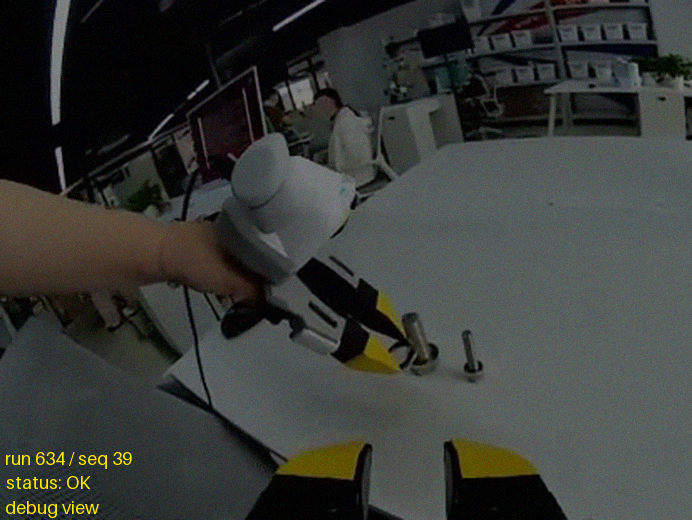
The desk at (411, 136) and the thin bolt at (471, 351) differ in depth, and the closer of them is the thin bolt.
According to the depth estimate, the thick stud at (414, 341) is 34 cm from the camera.
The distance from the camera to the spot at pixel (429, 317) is 43 cm.
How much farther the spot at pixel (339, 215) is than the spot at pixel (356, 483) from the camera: 13 cm.
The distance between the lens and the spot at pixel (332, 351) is 25 cm.
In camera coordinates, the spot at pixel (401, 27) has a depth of 484 cm.
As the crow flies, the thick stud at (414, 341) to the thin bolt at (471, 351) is 6 cm.
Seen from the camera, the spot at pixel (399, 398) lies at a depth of 34 cm.
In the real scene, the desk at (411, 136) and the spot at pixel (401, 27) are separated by 292 cm, point to point.
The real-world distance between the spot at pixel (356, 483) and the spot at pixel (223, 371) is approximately 47 cm.
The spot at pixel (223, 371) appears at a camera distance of 49 cm.
